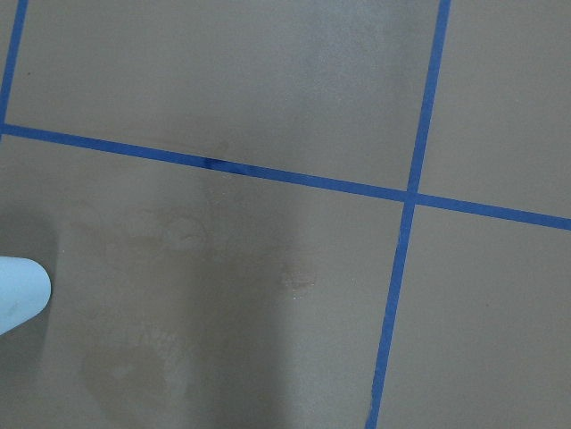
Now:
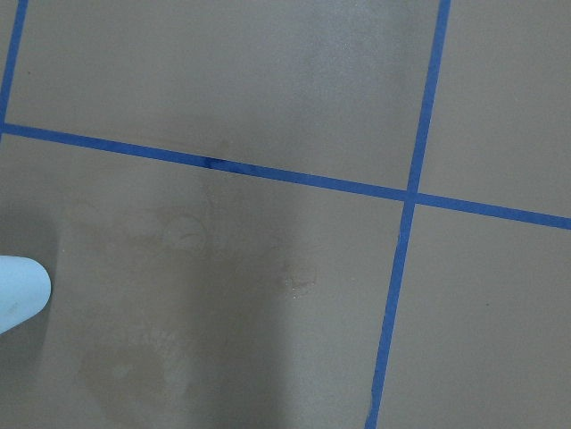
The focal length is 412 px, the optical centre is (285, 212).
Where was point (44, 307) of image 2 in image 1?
[44, 307]
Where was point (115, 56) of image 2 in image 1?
[115, 57]
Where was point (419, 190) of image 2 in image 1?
[419, 191]
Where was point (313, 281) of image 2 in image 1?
[313, 282]
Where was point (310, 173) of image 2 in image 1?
[309, 174]
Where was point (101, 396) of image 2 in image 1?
[101, 397]
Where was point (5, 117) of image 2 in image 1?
[5, 118]
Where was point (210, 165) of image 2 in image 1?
[210, 166]
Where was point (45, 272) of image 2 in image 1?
[46, 273]
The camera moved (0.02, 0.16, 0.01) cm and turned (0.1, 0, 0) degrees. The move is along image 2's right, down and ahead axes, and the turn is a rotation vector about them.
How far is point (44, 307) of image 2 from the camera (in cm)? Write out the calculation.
In image 1: (44, 307)
Lens distortion: small
Corrected for the turn = (44, 307) rotated by (-0.1, 0, 0) degrees = (44, 308)
Disparity in y = 308 - 307 = 1 px, too small to triangulate
Estimated depth: about 39.5 cm
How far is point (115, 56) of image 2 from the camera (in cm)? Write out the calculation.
In image 1: (115, 57)
Lens distortion: small
Corrected for the turn = (115, 57) rotated by (-0.1, 0, 0) degrees = (115, 58)
Disparity in y = 58 - 56 = 2 px, too small to triangulate
Estimated depth: about 39.5 cm
